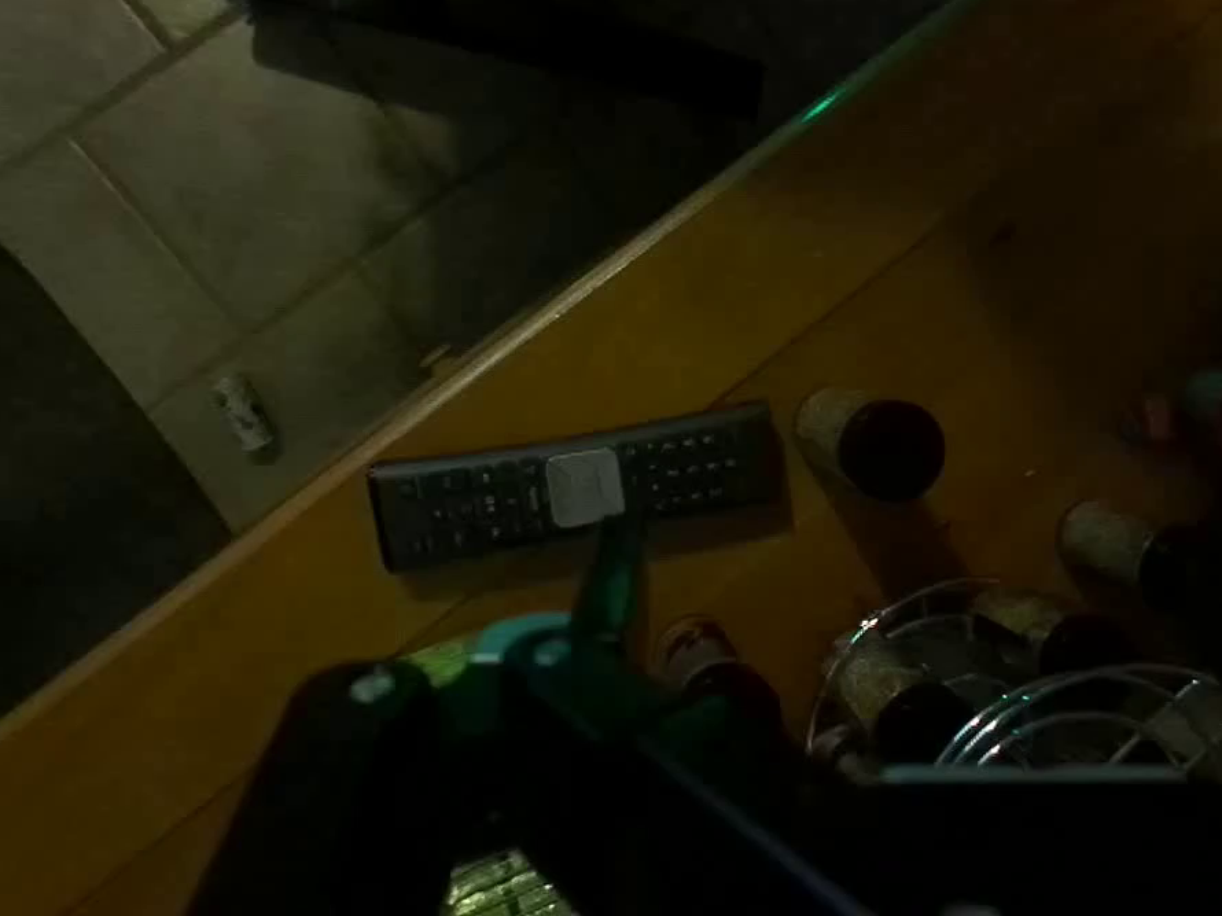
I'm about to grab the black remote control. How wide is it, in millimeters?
42

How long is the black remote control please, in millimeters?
192

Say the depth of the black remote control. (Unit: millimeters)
465

